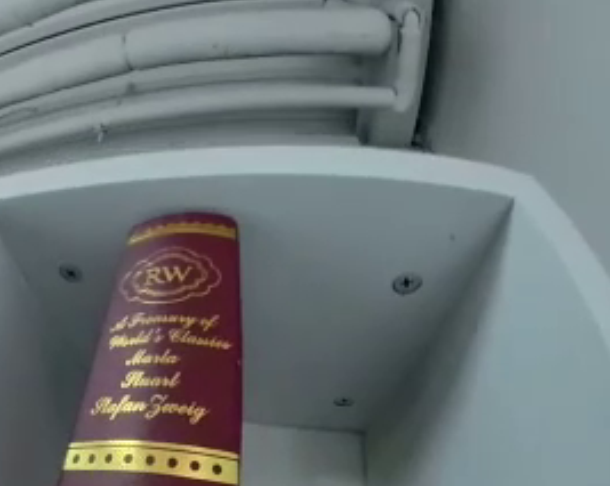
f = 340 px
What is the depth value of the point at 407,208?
6.8 inches
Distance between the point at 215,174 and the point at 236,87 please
41.8 inches
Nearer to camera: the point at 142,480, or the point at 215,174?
the point at 142,480
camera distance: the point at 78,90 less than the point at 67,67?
nope
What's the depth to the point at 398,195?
6.7 inches
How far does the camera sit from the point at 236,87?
43.4 inches
